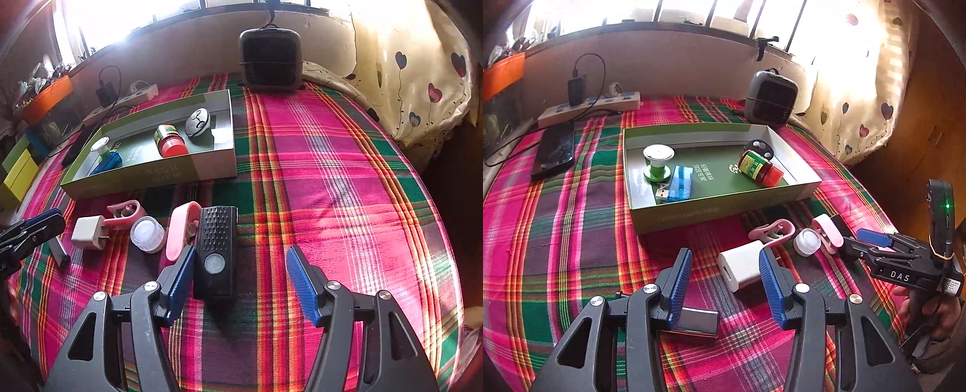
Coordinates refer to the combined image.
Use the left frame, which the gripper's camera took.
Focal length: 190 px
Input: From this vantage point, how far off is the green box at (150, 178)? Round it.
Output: Maybe 17 cm.
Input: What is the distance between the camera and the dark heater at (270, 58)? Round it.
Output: I'd say 25 cm.
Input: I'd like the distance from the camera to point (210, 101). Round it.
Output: Close to 25 cm.
